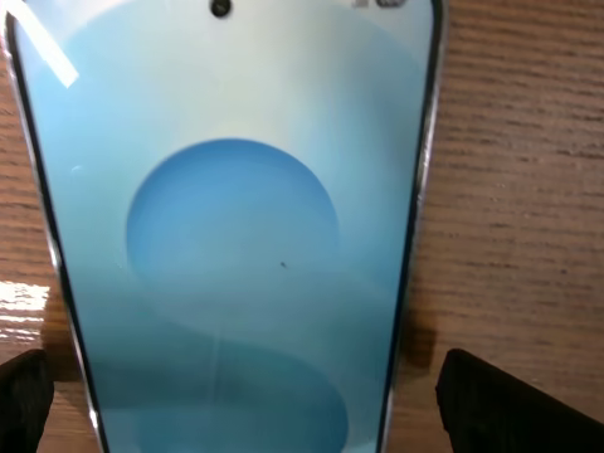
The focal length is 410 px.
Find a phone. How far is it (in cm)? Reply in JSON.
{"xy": [229, 115], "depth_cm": 7.5}
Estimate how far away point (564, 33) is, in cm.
7.6
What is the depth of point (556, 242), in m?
0.09
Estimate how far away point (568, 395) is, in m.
0.11
